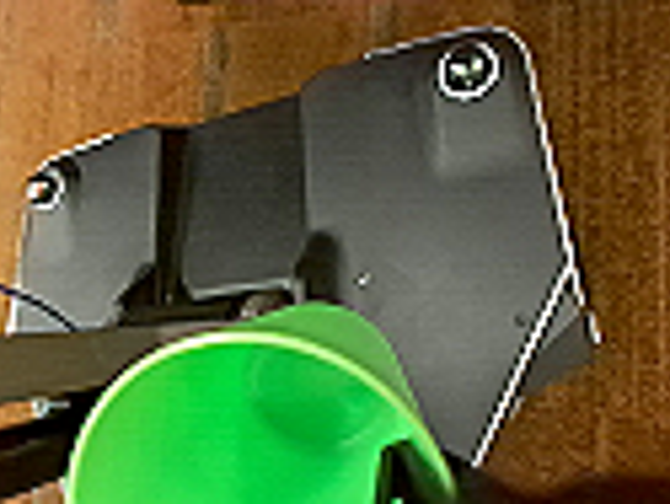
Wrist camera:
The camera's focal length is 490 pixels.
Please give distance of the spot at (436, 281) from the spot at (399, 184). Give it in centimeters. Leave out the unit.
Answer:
10.0
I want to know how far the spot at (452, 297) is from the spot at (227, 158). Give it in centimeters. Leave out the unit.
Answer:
32.8
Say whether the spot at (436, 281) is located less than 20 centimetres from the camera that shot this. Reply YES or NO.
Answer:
NO
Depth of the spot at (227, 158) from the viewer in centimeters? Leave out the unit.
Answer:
59.0
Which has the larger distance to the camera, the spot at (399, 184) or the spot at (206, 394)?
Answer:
spot at (399, 184)
